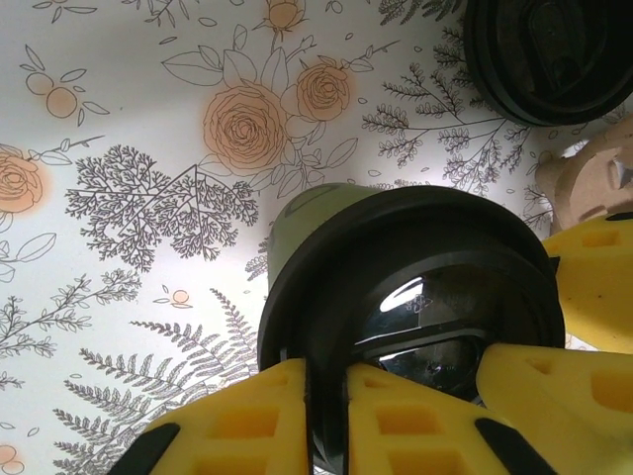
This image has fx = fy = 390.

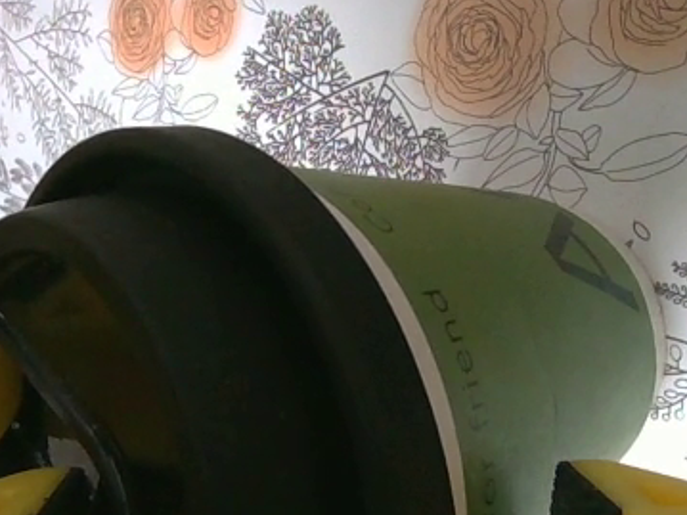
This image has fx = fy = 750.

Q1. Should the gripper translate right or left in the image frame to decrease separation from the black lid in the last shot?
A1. Left.

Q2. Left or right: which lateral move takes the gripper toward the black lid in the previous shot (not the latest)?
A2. Right.

